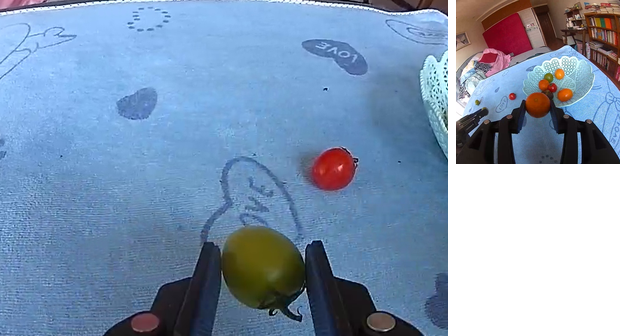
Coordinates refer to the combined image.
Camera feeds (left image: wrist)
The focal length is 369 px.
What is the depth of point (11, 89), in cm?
24.5
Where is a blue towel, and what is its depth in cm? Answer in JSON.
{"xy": [87, 242], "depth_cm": 17.5}
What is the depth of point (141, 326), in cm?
7.5
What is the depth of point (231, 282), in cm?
11.9
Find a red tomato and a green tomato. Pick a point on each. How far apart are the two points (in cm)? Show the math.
Red tomato: pixel (332, 169), depth ≈ 22.2 cm
Green tomato: pixel (262, 265), depth ≈ 11.4 cm
Offset in the image plane ≈ 5.1 cm
Depth offset = 22.2 - 11.4 = 10.8 cm
Total distance = √(offset in the image plane² + depth offset²) = √(5.1² + 10.8²) = 11.9 cm
